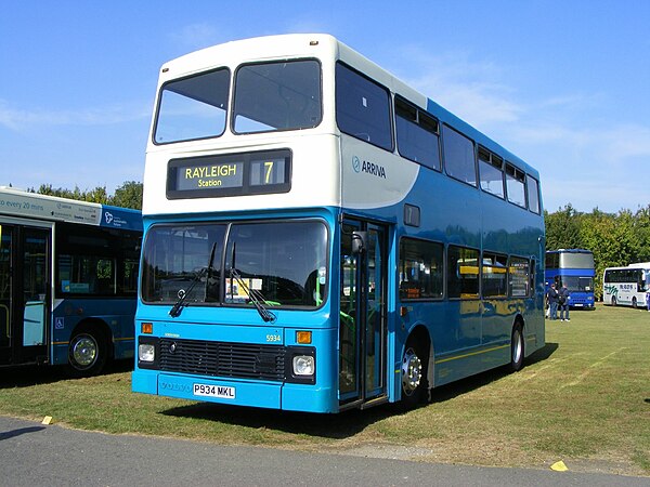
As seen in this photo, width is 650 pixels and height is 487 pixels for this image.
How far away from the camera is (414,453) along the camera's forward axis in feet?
24.6

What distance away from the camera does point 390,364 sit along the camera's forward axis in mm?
9180

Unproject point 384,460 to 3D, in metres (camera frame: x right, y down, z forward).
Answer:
(0.59, 2.16, 7.12)

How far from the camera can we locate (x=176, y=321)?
8.45 m

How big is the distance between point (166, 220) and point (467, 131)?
5.94 metres

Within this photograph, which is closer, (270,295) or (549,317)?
(270,295)

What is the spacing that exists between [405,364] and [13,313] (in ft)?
20.5

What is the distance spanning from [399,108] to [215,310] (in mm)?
3784

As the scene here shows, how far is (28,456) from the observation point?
7039 millimetres

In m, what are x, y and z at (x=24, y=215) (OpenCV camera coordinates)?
(-4.88, -0.45, 11.61)

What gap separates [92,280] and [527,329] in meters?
9.26

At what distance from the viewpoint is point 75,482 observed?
6164 millimetres

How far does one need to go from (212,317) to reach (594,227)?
2888 inches

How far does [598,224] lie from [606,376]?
6651cm

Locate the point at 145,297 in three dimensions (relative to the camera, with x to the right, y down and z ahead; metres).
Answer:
(-2.21, 0.66, 8.80)

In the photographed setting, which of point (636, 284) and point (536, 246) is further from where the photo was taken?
point (636, 284)

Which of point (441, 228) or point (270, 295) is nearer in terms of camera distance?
point (270, 295)

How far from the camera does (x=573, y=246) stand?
7756cm

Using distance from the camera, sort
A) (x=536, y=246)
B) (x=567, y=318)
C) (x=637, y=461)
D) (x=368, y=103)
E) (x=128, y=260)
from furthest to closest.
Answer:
(x=567, y=318) > (x=536, y=246) > (x=128, y=260) > (x=368, y=103) > (x=637, y=461)

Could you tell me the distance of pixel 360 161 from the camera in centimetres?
841

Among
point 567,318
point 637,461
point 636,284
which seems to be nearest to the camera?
point 637,461

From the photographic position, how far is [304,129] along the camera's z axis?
7984 millimetres

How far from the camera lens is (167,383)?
8469mm
